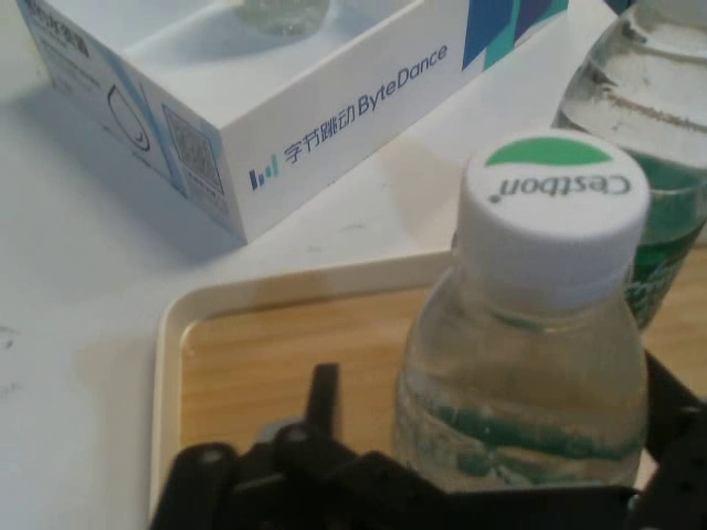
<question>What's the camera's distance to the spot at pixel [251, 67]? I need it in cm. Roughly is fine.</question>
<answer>roughly 45cm</answer>
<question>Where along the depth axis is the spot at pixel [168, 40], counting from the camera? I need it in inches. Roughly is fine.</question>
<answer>roughly 19in</answer>
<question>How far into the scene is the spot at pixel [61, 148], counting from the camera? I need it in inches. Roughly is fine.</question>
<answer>roughly 16in</answer>
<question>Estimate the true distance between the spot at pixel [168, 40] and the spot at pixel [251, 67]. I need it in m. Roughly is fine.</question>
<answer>roughly 0.07m</answer>
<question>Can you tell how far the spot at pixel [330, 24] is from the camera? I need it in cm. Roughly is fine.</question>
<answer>roughly 48cm</answer>
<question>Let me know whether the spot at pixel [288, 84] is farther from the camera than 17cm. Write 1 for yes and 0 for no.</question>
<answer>1</answer>
